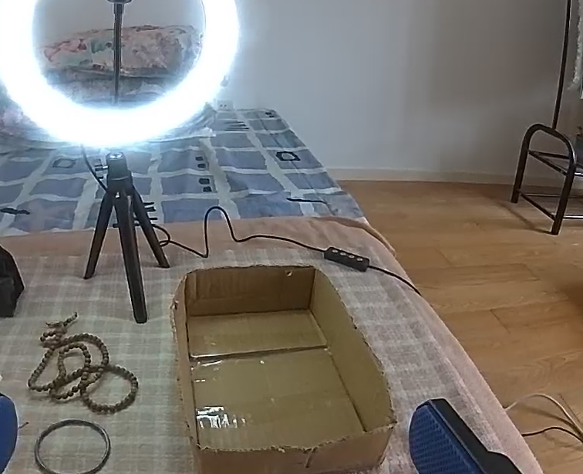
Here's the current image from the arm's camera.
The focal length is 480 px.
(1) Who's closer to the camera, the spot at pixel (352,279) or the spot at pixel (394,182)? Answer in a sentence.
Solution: In the depth comparison of the spot at pixel (352,279) and the spot at pixel (394,182), the closer one is the spot at pixel (352,279).
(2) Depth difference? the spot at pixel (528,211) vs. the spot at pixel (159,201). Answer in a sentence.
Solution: With the spot at pixel (159,201) set to zero depth, the spot at pixel (528,211) sits at 998 mm.
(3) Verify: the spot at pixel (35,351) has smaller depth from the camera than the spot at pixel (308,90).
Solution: yes
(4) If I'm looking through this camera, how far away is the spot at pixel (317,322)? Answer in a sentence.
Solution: The spot at pixel (317,322) lies at roughly 561 mm from the camera.
